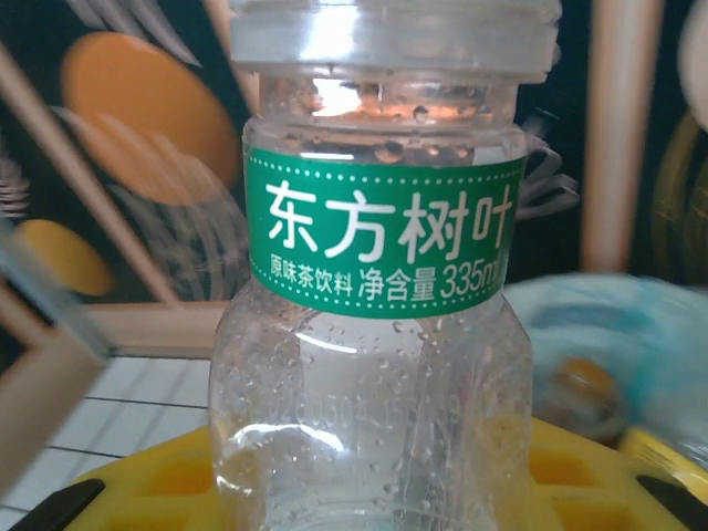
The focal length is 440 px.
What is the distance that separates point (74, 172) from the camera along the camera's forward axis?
64.2 centimetres

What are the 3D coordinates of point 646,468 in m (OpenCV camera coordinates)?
(0.043, 0.029, 0.064)

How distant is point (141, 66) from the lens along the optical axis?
503 mm

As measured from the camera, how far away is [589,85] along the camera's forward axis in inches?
15.83

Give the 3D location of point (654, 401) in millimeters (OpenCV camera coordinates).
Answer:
(229, 100, 329)

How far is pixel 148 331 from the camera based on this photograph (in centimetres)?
89.1

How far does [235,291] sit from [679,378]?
0.606m

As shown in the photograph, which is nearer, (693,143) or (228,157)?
(693,143)

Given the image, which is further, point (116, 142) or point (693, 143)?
point (116, 142)

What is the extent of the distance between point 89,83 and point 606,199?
0.625 m

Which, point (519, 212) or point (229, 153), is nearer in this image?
point (519, 212)

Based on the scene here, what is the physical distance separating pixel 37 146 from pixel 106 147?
124 mm

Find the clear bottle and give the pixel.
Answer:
(376, 354)

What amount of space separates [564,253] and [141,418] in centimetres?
72.3

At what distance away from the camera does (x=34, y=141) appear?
0.620 meters

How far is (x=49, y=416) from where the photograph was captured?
841mm

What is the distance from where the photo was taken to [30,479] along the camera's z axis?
0.720 m

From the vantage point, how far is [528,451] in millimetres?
70
